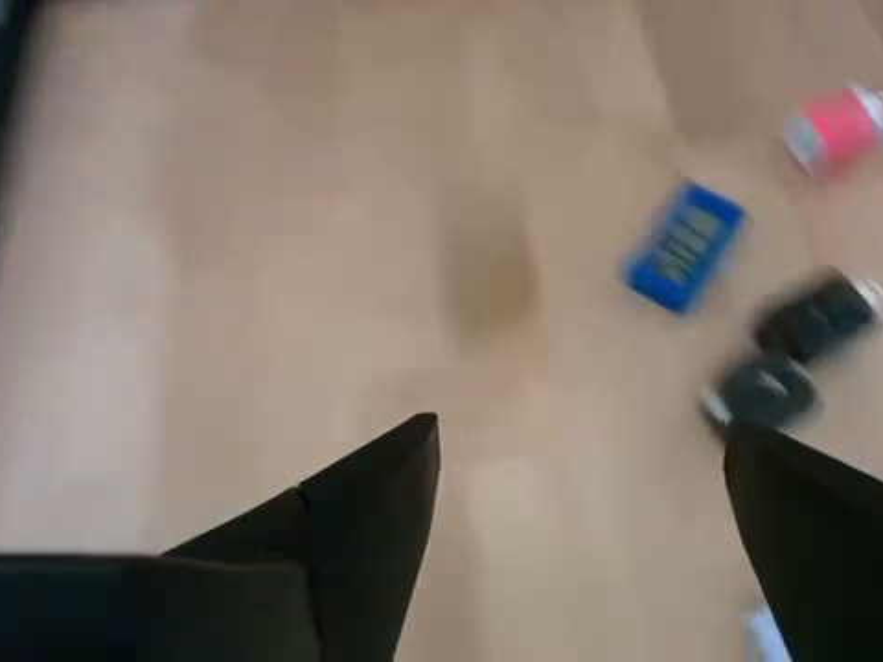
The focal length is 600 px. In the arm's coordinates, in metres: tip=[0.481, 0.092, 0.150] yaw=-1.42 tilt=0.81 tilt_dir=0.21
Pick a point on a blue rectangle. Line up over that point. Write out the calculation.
Blue rectangle: at (679, 256)
Going straight down, the gripper lands at: (571, 547)
Error right in the image ≈ 0.055 m
Error up in the image ≈ 0.130 m
Image right, in the arm's axes = (cos(yaw), sin(yaw)) = (cos(-1.42), sin(-1.42)) = (0.150, -0.989)
Image up, in the arm's axes = (-sin(yaw), cos(yaw)) = (0.989, 0.150)
Move = error right * image right + error up * image up = 0.055 * (0.150, -0.989) + 0.130 * (0.989, 0.150) = (0.137, -0.035) m
Goal = tip + move = (0.481, 0.092) + (0.137, -0.035) = (0.618, 0.057) m
Distance to move = sqrt(0.137^2 + (-0.035)^2) = 0.141 m
Lined up before the move (within 0.02 m)? 0.141 >= 0.02, so no
